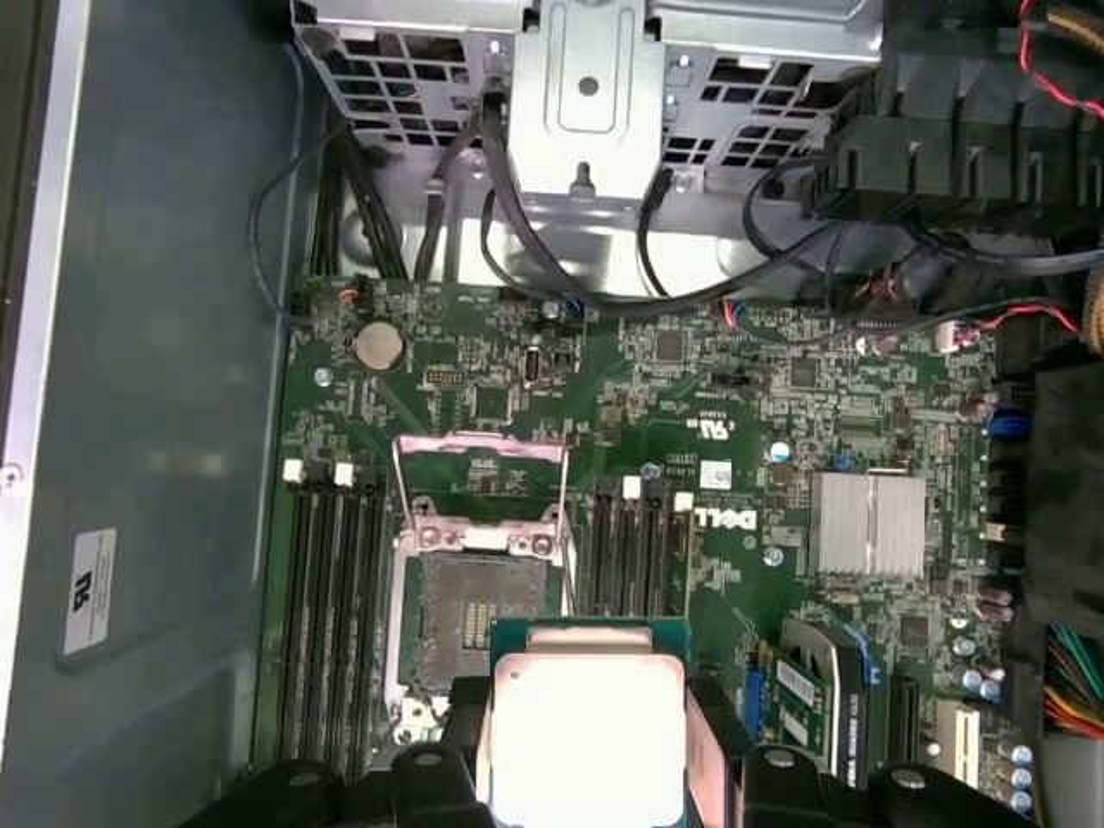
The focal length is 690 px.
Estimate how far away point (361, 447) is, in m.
0.288
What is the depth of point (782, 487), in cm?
28.9
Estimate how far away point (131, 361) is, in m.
0.185
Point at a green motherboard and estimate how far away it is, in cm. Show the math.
Pixel: (721, 457)
Opposite edges: (273, 523), (982, 555)
Apparent size = √((982 − 273)² + (555 − 523)²) = 710 px
Physical size ≈ 29.9 cm
Depth = focal length × physical size / apparent size = 690 × 29.9 / 710 = 29.1 cm
